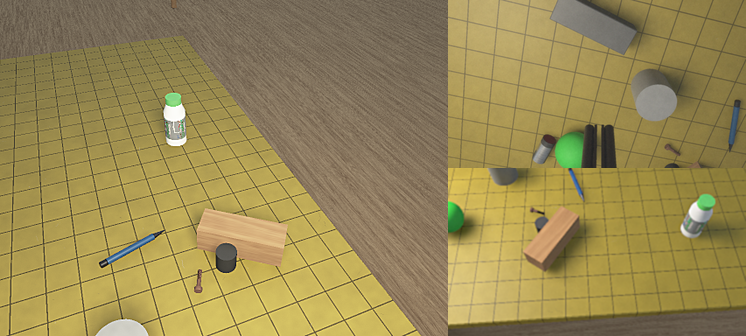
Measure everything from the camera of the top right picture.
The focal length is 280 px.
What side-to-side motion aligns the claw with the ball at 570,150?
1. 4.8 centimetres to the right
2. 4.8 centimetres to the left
2
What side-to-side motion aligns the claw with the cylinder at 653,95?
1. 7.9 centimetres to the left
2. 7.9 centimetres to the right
2
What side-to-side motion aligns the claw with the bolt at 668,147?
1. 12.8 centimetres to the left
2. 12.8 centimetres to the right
2
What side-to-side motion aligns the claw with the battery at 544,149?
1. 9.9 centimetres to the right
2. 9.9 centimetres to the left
2
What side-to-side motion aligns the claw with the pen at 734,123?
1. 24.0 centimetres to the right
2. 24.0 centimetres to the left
1
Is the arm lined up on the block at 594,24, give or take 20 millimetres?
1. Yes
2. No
1
